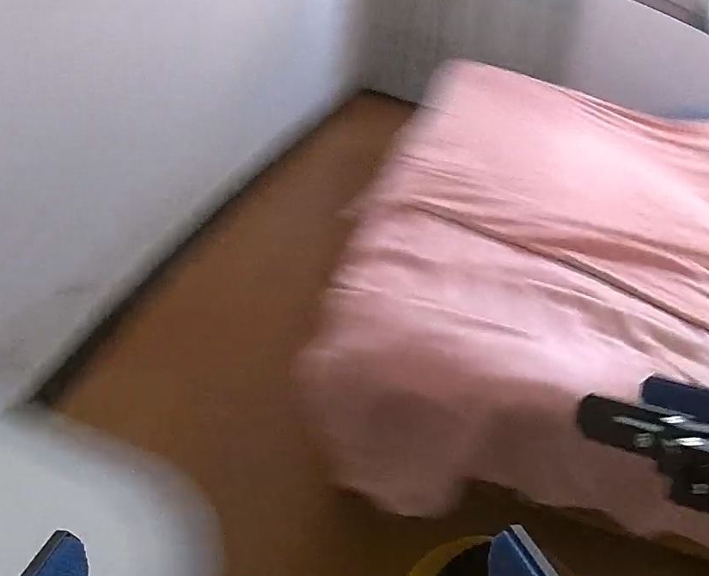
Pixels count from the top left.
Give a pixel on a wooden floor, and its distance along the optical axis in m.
(x=281, y=381), 1.1 m

